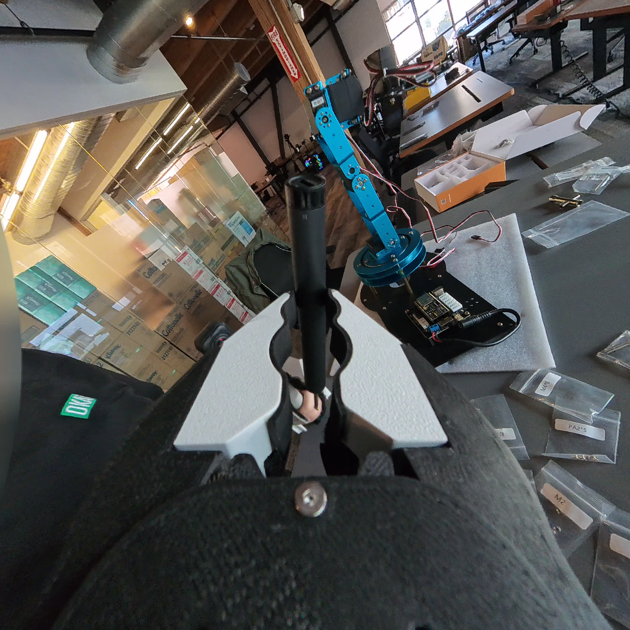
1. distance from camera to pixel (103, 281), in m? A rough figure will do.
2.09 m
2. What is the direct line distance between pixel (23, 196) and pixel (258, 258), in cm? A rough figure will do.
384 cm
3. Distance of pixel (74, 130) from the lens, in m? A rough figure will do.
2.84 m
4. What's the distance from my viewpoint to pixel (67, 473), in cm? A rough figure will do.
25 cm
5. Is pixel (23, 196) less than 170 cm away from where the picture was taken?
nope
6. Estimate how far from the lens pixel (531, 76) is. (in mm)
3745 mm
